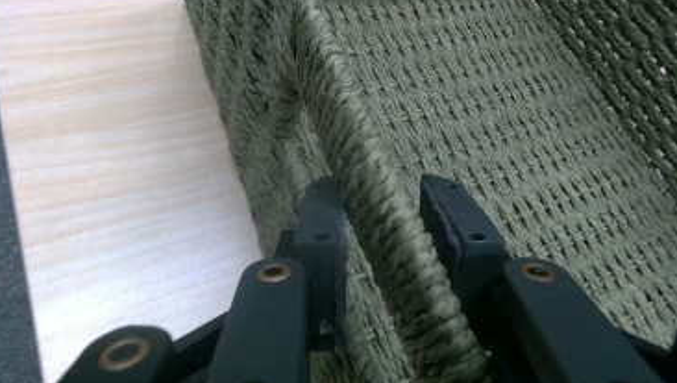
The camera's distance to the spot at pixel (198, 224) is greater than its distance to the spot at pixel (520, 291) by 11.8 cm.
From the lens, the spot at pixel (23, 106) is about 18.7 cm away.
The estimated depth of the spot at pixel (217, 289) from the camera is 17.5 cm.
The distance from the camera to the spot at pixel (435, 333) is 7.2 cm.
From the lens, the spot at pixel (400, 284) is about 7.9 cm away.
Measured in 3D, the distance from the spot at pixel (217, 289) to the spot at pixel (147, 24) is 15.5 cm.
